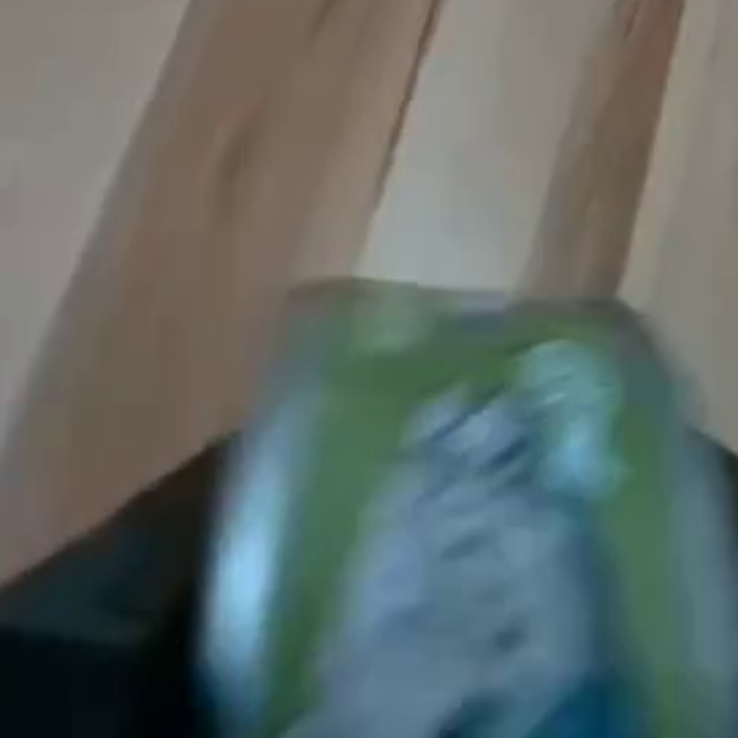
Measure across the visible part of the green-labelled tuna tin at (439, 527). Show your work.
Physical size: about 4.4 cm
Opposite edges: (218, 527), (736, 527)
Size in pixels = 736 - 218 = 518 px
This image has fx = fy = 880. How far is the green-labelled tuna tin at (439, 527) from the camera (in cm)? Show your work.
Depth = focal length * physical size / size in pixels = 880 * 4.4 / 518 = 7.5 cm
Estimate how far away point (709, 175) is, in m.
0.158
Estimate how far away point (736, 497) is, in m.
0.078
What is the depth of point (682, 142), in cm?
16.0
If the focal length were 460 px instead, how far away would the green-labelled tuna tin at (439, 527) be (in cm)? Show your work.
Depth = focal length * physical size / size in pixels = 460 * 4.4 / 518 = 3.9 cm
